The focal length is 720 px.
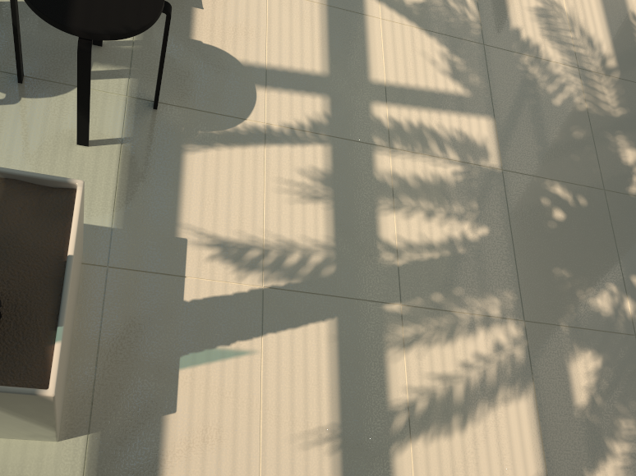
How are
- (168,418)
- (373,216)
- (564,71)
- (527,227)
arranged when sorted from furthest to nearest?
1. (564,71)
2. (527,227)
3. (373,216)
4. (168,418)

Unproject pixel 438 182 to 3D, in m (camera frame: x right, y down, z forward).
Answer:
(0.78, -0.35, 4.72)

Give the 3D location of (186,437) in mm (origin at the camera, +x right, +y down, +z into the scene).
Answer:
(-636, 959, 3370)

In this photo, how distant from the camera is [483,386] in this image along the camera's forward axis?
4031mm

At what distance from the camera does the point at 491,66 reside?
216 inches

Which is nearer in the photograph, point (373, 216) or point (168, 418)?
point (168, 418)

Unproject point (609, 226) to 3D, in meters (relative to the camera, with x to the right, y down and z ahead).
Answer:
(2.01, -0.07, 5.01)

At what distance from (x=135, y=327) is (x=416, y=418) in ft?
5.12

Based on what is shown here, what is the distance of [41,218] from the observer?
3103 millimetres

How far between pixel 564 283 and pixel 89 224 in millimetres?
2915

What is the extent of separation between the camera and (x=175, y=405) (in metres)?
3.43

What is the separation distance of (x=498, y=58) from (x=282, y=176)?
2.15 m

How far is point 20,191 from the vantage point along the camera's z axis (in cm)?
313

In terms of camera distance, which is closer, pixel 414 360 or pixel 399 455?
pixel 399 455

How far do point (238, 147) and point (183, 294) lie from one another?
3.45 feet

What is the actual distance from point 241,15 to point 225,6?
0.11 metres

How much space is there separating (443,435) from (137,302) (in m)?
1.77

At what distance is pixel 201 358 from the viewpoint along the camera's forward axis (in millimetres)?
3608

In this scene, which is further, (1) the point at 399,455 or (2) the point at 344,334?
(2) the point at 344,334

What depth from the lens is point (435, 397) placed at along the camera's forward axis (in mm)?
3895

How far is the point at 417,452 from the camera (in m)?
3.69

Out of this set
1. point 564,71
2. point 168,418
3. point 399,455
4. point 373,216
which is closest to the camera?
point 168,418

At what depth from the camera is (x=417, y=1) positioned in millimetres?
5580
